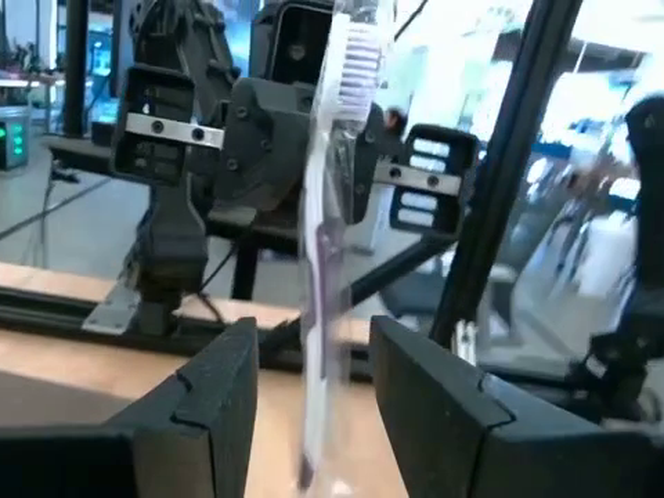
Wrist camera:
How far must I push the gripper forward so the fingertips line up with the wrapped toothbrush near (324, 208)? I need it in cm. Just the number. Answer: 5
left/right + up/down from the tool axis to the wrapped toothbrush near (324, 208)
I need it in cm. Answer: right 1; up 2
